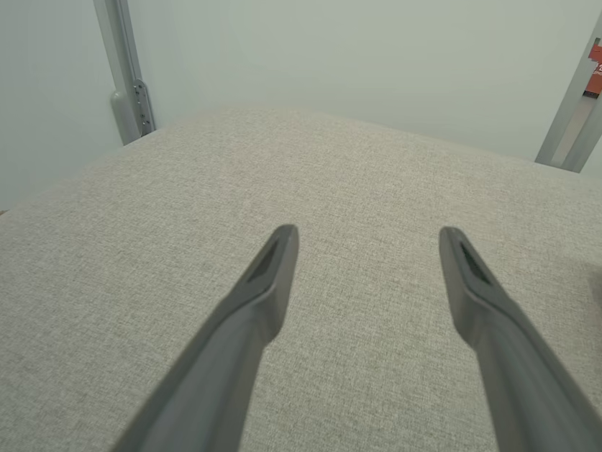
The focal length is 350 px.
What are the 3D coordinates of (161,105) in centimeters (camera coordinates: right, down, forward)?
(-36.0, -31.5, 97.0)

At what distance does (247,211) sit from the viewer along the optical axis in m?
0.306

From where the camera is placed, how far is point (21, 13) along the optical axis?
2.011 ft

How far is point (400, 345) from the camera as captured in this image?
0.209m

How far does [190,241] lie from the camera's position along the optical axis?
11.04 inches

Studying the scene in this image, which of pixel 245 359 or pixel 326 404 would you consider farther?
pixel 326 404

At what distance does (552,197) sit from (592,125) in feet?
1.431

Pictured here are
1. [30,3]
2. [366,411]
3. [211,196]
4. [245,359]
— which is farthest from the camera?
[30,3]

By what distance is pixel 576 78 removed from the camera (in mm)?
570

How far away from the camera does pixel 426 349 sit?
20.7cm

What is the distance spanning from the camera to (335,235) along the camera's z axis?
281 mm

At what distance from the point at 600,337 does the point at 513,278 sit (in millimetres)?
66

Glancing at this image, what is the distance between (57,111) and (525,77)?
2.946 ft

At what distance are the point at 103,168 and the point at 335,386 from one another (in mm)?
318

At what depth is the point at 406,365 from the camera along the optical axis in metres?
0.200

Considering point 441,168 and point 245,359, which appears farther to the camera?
point 441,168

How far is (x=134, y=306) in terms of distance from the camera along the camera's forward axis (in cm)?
24.0

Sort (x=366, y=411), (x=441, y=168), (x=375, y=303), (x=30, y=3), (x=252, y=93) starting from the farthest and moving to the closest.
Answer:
(x=252, y=93) → (x=30, y=3) → (x=441, y=168) → (x=375, y=303) → (x=366, y=411)

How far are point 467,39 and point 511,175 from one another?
38.5 centimetres

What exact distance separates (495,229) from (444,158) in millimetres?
137

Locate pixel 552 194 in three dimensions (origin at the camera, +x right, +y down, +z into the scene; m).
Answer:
(0.267, -0.033, 0.336)

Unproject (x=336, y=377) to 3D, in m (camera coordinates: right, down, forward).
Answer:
(0.020, 0.086, 0.199)

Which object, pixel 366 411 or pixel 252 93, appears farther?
pixel 252 93
